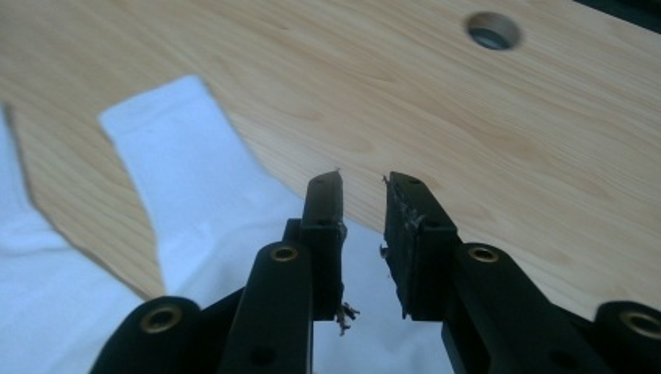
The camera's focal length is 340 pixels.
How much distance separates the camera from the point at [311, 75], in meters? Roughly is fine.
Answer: Close to 0.26 m.
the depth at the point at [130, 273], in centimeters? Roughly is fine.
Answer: The camera is 18 cm from the point at [130, 273].
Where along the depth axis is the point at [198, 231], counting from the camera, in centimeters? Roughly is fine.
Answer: The point at [198, 231] sits about 20 cm away.
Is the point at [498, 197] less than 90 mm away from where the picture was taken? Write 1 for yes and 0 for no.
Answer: 0
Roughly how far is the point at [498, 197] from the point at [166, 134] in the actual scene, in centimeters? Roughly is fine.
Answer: I get 22 cm.
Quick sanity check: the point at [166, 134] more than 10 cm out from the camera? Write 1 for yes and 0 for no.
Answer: 1
